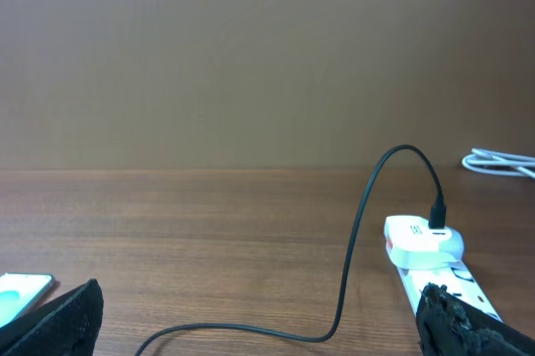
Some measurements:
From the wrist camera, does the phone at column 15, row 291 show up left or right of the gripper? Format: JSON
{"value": "left"}
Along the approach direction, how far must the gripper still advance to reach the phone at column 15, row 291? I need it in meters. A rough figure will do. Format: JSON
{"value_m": 0.20}
